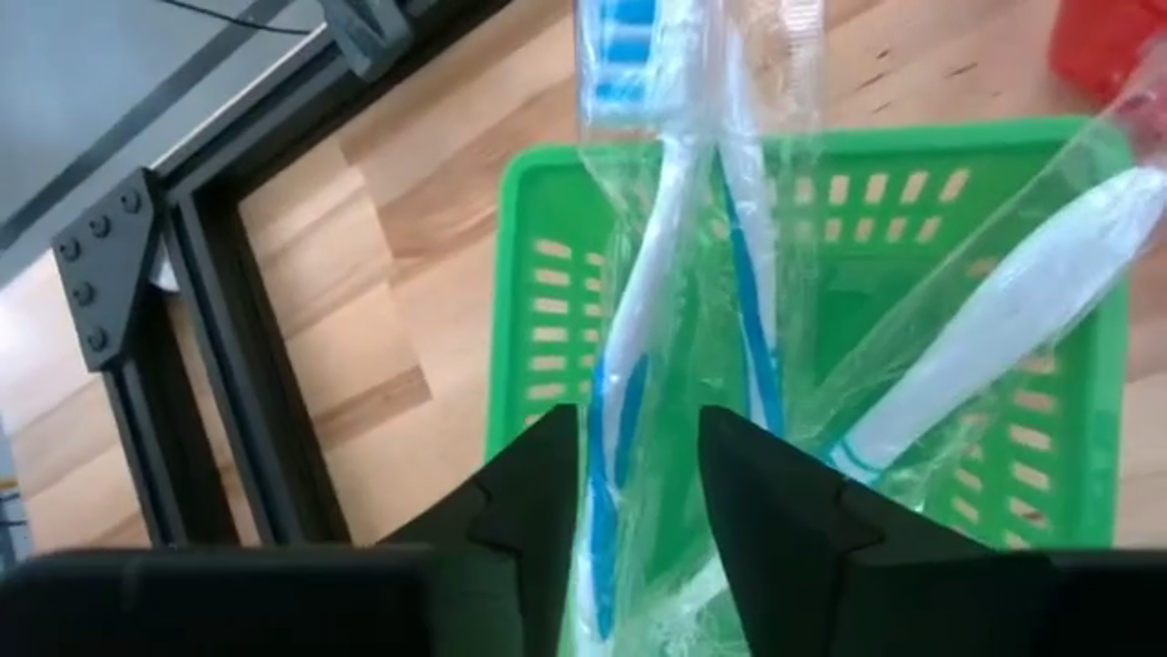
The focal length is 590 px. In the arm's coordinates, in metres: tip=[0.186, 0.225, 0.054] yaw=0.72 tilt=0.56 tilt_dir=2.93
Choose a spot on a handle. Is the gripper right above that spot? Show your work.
Handle: at (628, 395)
Where the gripper would land: (643, 437)
Gap right in the picture ≈ -0.002 m
Gap up in the picture ≈ 0.008 m
Picture right, in the arm's axes = (cos(yaw), sin(yaw)) = (cos(0.72), sin(0.72)) = (0.752, 0.659)
Picture up, in the arm's axes = (-sin(yaw), cos(yaw)) = (-0.659, 0.752)
Move = gap right × picture right + gap up × picture up = -0.002 × (0.752, 0.659) + 0.008 × (-0.659, 0.752) = (-0.007, 0.005) m
Goal = tip + move = (0.186, 0.225) + (-0.007, 0.005) = (0.179, 0.230) m
Length of the move = √((-0.007)² + 0.005²) = 0.009 m
Lined up (within 0.02 m)? 0.009 < 0.02, so yes
